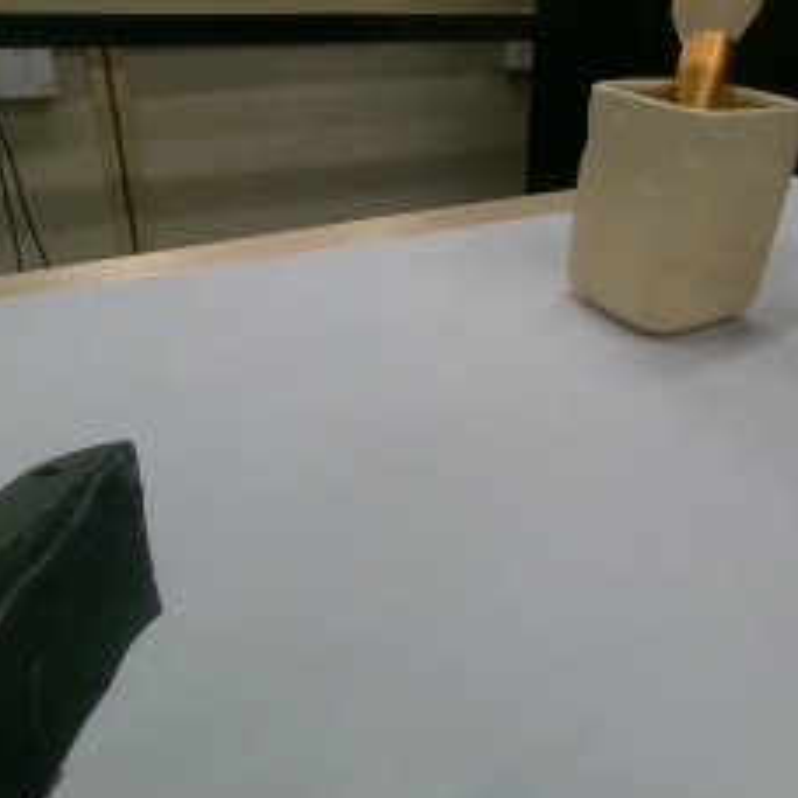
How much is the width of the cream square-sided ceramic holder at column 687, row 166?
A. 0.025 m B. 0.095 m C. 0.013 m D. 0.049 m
B. 0.095 m
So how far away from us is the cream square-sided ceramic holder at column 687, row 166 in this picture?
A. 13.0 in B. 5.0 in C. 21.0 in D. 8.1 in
A. 13.0 in
